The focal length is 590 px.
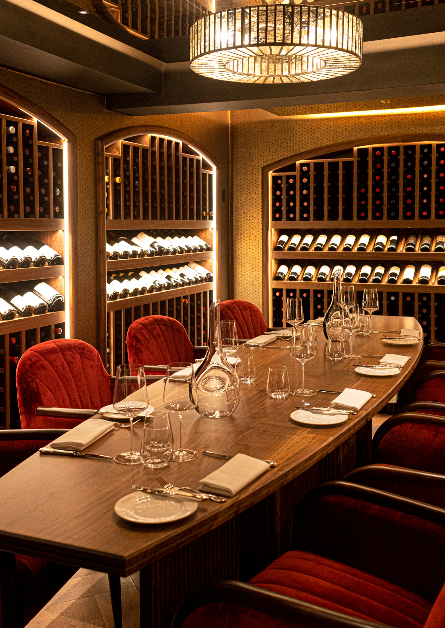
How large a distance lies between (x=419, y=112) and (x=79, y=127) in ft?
10.4

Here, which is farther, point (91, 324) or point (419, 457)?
point (91, 324)

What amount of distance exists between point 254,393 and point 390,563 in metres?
0.92

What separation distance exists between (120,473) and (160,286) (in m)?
3.52

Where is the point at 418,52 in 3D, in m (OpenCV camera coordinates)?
(1.22, -1.63, 3.67)

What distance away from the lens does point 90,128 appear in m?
4.23

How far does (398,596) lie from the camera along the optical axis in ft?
5.23

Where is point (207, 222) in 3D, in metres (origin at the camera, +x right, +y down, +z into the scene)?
(-0.15, -0.93, 5.98)

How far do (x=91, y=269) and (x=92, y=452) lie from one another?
106 inches

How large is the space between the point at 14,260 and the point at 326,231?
11.2ft

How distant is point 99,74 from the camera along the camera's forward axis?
3.63 m

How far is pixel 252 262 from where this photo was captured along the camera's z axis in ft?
21.3

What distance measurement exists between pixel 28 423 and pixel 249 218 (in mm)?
4274

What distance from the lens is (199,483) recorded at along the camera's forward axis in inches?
60.6

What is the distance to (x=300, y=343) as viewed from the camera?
264cm

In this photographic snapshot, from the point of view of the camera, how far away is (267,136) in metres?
6.18

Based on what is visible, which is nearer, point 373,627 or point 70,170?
point 373,627

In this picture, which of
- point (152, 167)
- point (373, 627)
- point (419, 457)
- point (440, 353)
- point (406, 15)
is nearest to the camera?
point (373, 627)

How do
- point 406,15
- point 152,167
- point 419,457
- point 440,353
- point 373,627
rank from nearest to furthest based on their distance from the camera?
point 373,627 → point 419,457 → point 406,15 → point 440,353 → point 152,167

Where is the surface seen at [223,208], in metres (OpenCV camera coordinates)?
(0.01, -1.14, 6.33)

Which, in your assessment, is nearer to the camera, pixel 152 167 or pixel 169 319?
pixel 169 319

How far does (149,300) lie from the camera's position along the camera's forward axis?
4.93m

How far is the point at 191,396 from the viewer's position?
1.99 m
